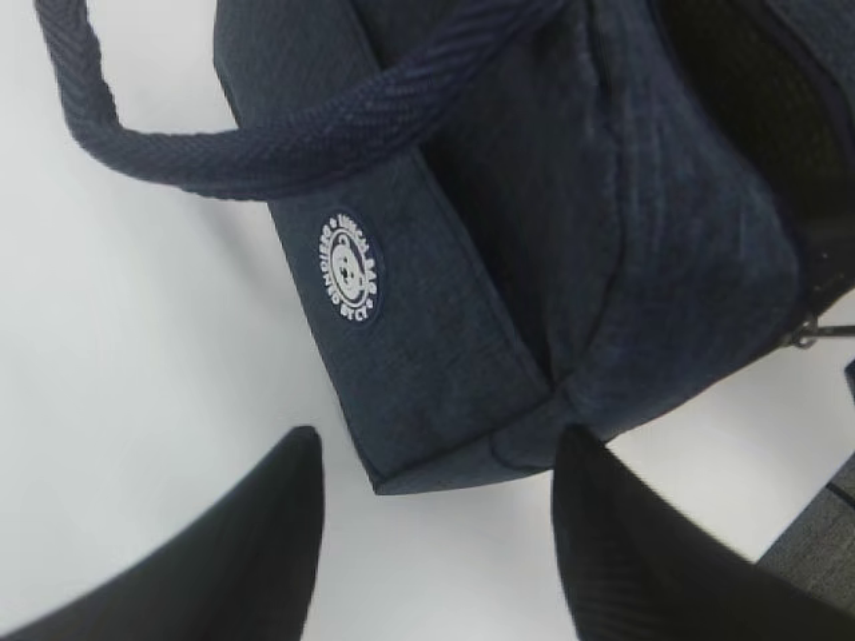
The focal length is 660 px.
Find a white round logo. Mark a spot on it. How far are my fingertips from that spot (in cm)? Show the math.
Where the fingertips would meet: at (442, 492), depth ~ 12.0 cm
White round logo: at (349, 267), depth ~ 20.6 cm
Ahead = object depth - fingertip depth = 20.6 - 12.0 = 8.6 cm
Right of the fingertips ~ -2.7 cm
Down from the fingertips ~ -4.5 cm
Straight-line distance = sqrt(ahead**2 + right**2 + down**2) = sqrt(8.6**2 + (-2.7)**2 + (-4.5)**2) = 10.1 cm
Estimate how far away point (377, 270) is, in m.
0.191
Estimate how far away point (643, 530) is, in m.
0.082
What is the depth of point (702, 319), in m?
0.122
